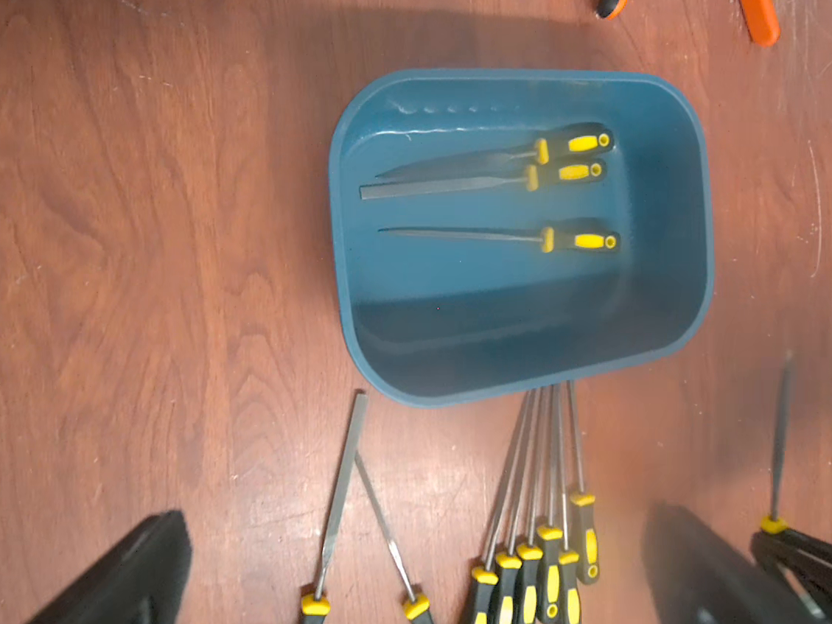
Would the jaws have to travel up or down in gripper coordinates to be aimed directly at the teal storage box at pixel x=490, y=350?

Down.

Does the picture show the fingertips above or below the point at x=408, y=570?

Above.

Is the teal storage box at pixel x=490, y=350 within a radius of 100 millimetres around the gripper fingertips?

No.

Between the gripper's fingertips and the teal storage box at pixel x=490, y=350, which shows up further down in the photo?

The gripper's fingertips.

